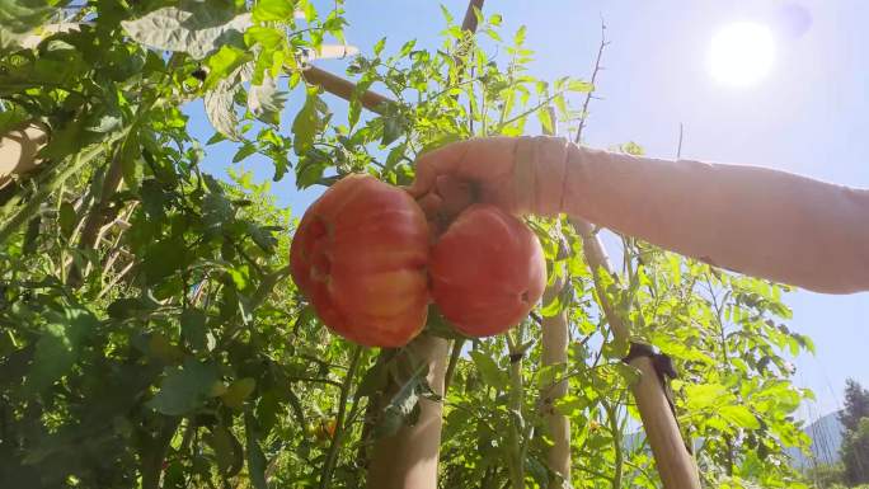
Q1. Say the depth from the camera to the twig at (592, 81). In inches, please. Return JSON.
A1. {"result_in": 36.6}

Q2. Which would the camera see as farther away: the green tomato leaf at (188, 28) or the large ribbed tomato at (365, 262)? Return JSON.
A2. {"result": "large ribbed tomato"}

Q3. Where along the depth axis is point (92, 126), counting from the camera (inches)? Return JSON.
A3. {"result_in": 21.0}

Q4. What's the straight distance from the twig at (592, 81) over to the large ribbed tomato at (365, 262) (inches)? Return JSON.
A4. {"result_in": 20.5}

